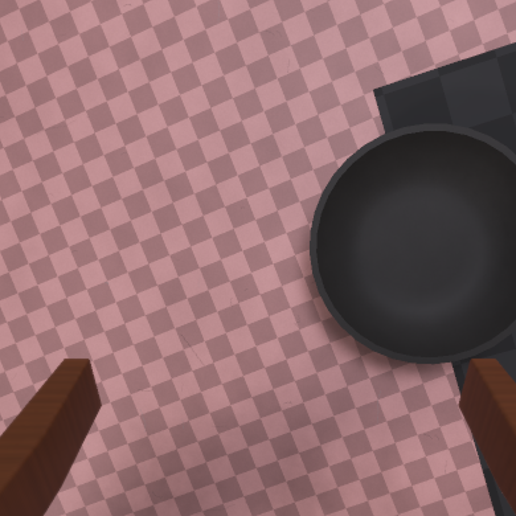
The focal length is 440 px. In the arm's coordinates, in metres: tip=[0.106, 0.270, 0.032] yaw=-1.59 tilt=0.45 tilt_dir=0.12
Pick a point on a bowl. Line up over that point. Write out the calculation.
Bowl: at (431, 244)
Going straight down, the gripper lands at: (296, 310)
Error right in the image ≈ 0.063 m
Error up in the image ≈ 0.032 m
Image right, in the arm's axes = (cos(yaw), sin(yaw)) = (cos(-1.59), sin(-1.59)) = (-0.019, -1.000)
Image up, in the arm's axes = (-sin(yaw), cos(yaw)) = (1.000, -0.019)
Move = error right × image right + error up × image up = 0.063 × (-0.019, -1.000) + 0.032 × (1.000, -0.019) = (0.031, -0.064) m
Goal = tip + move = (0.106, 0.270) + (0.031, -0.064) = (0.137, 0.206) m
Length of the move = √(0.031² + (-0.064)²) = 0.071 m
Lined up before moving (within 0.02 m)? 0.071 ≥ 0.02, so no
